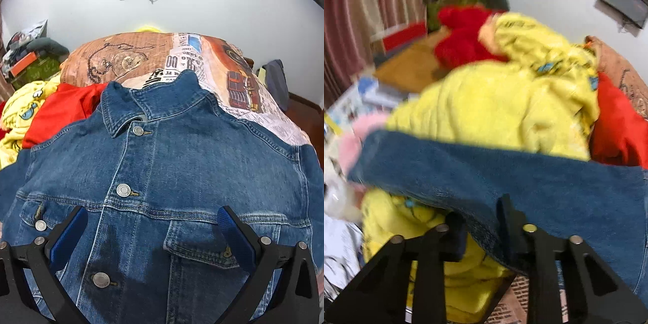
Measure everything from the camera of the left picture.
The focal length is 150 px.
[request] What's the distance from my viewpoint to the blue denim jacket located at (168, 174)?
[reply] about 7.2 in
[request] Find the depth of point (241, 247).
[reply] about 2.8 in
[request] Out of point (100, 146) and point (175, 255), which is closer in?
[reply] point (175, 255)
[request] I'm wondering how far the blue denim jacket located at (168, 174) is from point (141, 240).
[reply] about 3.2 in
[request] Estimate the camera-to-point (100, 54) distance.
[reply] about 16.8 in
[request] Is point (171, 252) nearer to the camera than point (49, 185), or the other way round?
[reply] point (171, 252)
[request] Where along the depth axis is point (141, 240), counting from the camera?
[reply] about 5.3 in
